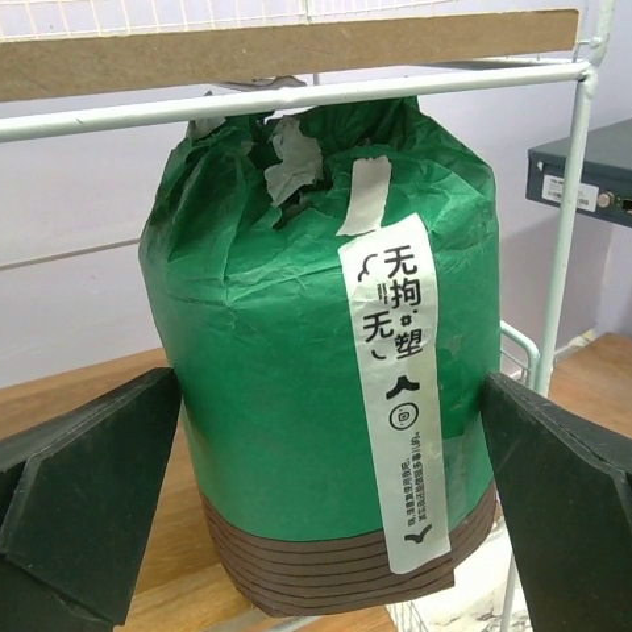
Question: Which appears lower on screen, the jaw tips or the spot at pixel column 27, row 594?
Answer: the spot at pixel column 27, row 594

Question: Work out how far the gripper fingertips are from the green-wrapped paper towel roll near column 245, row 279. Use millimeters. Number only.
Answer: 56

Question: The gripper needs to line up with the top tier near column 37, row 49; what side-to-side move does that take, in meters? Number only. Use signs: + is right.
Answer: -0.042

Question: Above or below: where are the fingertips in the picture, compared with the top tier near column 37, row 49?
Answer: below

